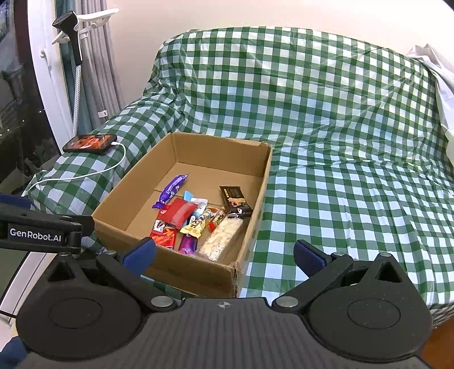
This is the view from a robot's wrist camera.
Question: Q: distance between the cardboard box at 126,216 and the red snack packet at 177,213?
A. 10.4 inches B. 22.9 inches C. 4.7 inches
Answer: C

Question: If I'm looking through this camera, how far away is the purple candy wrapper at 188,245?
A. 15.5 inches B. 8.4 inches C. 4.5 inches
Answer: A

